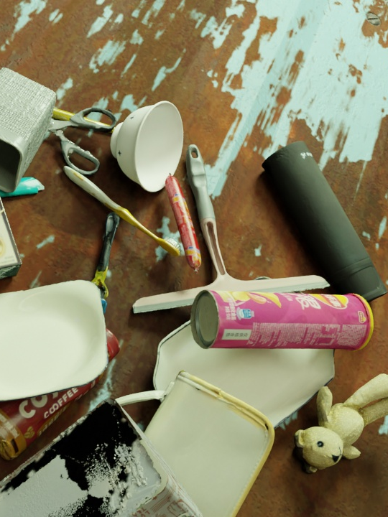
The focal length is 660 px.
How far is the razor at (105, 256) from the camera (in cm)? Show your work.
Edge pixels: (116, 214), (103, 312)
Real size across the view ≈ 12.3 cm
Apparent size = √((116 - 103)² + (312 - 214)²) = 99 px
Depth = focal length · real size / apparent size = 660 · 12.3 / 99 = 82.0 cm
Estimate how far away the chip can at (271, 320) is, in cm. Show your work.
Edge pixels: (190, 319), (373, 321)
Real size across the view ≈ 22.0 cm
Apparent size = √((373 - 190)² + (321 - 319)²) = 183 px
Depth = focal length · real size / apparent size = 660 · 22.0 / 183 = 79.3 cm
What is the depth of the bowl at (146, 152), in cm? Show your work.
Edge pixels: (150, 104), (150, 192)
Real size across the view ≈ 11.7 cm
Apparent size = 192 - 104 = 88 px
Depth = focal length · real size / apparent size = 660 · 11.7 / 88 = 87.7 cm
